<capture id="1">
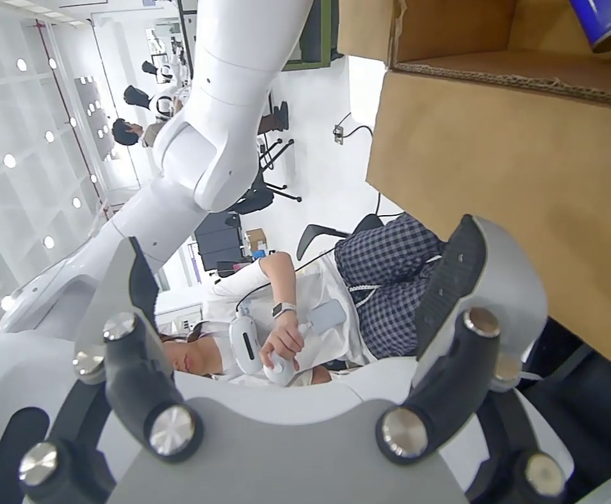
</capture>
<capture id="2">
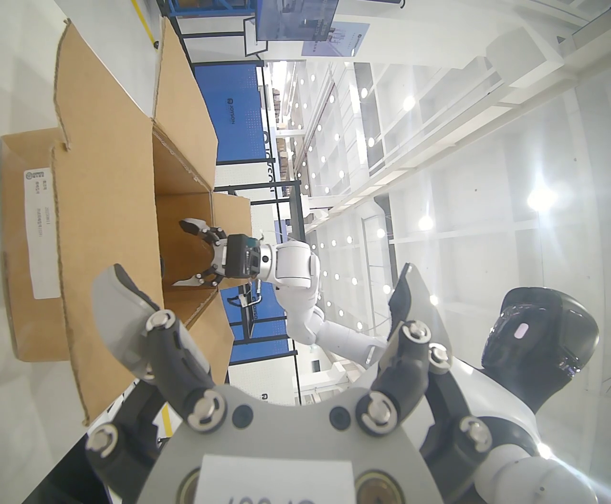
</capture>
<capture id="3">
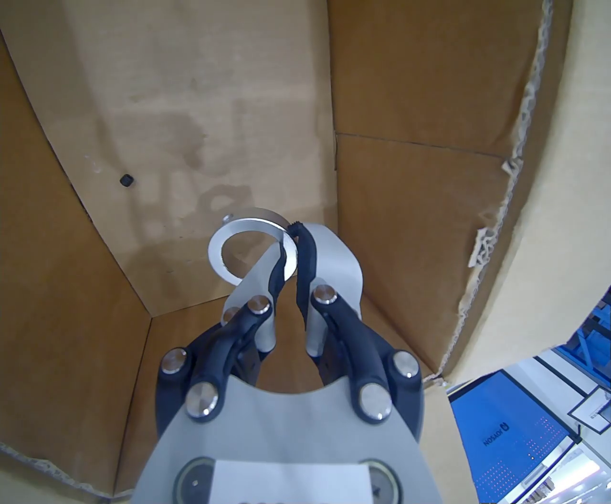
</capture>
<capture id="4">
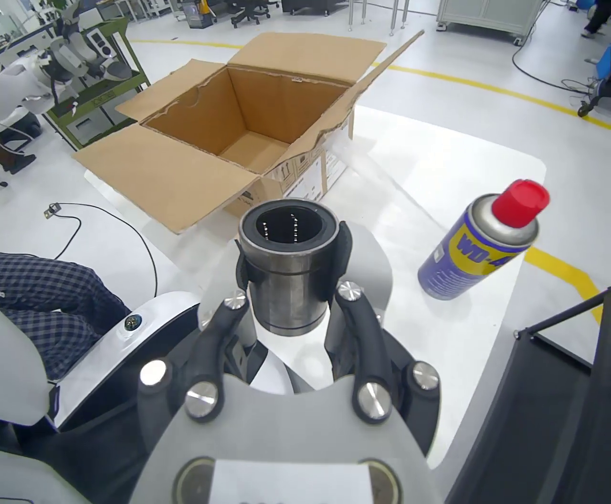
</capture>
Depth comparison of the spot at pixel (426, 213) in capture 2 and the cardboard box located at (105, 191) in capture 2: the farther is the spot at pixel (426, 213) in capture 2.
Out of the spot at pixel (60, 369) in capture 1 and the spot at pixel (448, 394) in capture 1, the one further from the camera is the spot at pixel (60, 369) in capture 1.
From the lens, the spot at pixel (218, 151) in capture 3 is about 0.183m away.
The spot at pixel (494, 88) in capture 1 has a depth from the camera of 0.184m.
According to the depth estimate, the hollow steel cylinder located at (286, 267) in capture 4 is 0.097m from the camera.
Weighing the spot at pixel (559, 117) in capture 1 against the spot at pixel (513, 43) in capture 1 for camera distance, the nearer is the spot at pixel (559, 117) in capture 1.
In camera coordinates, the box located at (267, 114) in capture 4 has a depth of 0.516m.
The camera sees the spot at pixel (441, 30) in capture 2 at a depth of 2.458m.
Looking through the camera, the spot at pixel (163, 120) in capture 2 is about 0.241m away.
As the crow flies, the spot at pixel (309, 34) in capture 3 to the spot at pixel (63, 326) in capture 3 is 0.257m.
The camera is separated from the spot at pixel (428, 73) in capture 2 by 3.678m.
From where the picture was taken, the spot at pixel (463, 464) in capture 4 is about 0.618m away.
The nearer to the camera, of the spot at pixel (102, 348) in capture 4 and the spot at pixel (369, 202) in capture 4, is the spot at pixel (369, 202) in capture 4.
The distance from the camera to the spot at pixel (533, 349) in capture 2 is 0.424m.
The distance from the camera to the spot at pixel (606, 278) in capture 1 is 0.150m.
